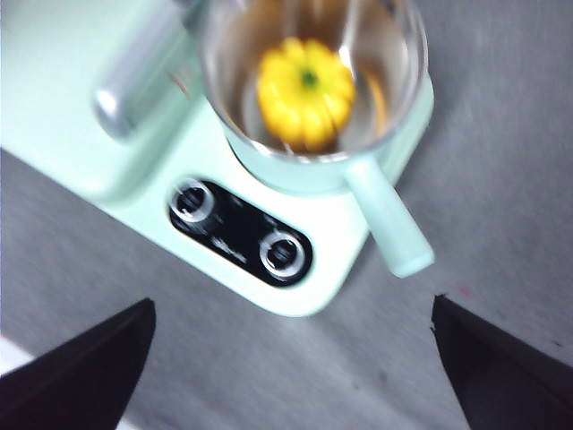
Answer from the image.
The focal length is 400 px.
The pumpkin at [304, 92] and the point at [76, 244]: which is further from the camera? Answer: The point at [76, 244].
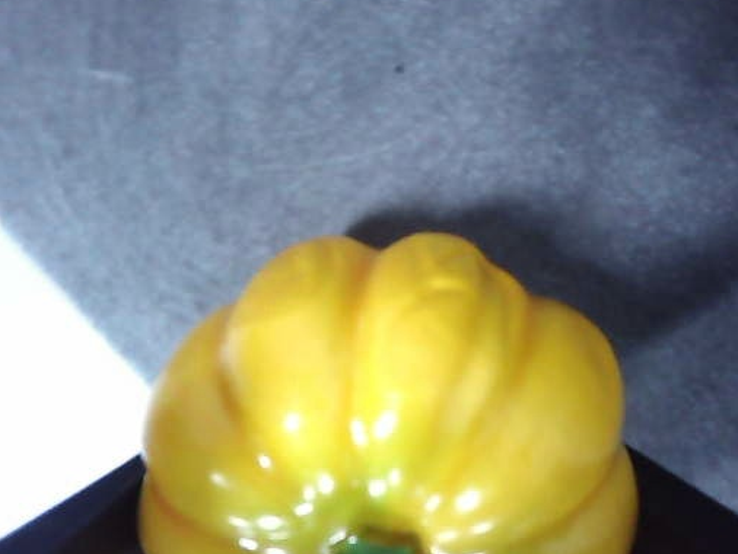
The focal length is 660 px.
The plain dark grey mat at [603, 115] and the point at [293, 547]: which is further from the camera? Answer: The plain dark grey mat at [603, 115].
